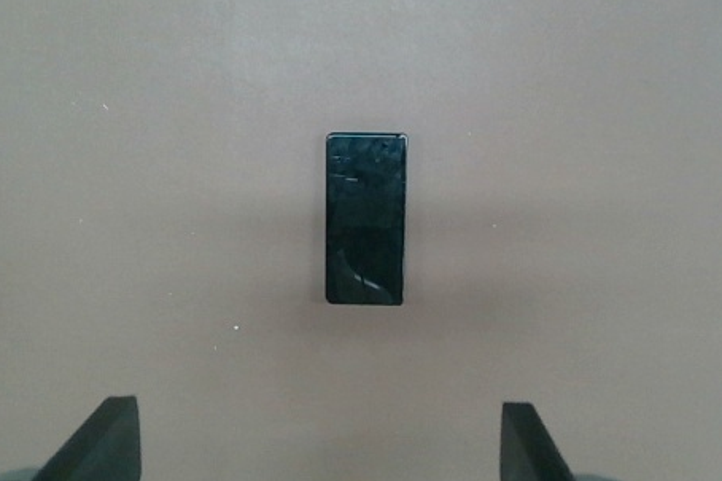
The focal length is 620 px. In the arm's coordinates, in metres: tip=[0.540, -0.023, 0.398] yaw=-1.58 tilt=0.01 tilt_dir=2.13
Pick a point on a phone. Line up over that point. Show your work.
Phone: at (364, 161)
Going straight down, the gripper lands at: (354, 205)
Offset right in the image: about 0.010 m
Offset up in the image: about 0.039 m
Image right, in the arm's axes = (cos(yaw), sin(yaw)) = (cos(-1.58), sin(-1.58)) = (-0.009, -1.000)
Image up, in the arm's axes = (-sin(yaw), cos(yaw)) = (1.000, -0.009)
Move = offset right * image right + offset up * image up = 0.010 * (-0.009, -1.000) + 0.039 * (1.000, -0.009) = (0.039, -0.010) m
Goal = tip + move = (0.540, -0.023) + (0.039, -0.010) = (0.579, -0.033) m
Distance to move = sqrt(0.039^2 + (-0.010)^2) = 0.040 m
Already lined up (within 0.02 m)? 0.040 >= 0.02, so no
